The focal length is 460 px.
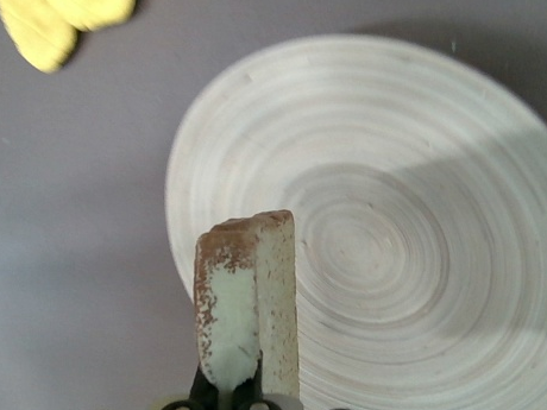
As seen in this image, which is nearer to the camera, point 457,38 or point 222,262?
point 222,262

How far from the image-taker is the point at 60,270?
23.44 inches

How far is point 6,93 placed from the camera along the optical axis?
515mm

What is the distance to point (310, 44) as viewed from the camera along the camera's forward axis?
11.29 inches

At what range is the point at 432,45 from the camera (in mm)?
271

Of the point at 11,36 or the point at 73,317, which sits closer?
the point at 11,36

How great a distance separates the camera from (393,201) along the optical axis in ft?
1.02

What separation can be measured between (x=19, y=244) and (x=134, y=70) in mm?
370

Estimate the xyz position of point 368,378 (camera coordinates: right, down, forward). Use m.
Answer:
(0.075, 0.139, 0.368)

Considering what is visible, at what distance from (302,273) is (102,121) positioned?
0.811 feet

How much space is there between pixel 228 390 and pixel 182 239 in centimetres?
28.0

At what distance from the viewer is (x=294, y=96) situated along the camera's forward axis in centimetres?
30.9

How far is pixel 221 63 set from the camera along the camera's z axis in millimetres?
350

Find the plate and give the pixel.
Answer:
(450, 276)

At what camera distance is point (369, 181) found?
1.022ft

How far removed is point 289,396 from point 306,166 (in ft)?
0.70

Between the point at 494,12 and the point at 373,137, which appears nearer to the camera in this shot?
the point at 494,12

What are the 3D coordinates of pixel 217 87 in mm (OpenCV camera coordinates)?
(-41, -84, 329)
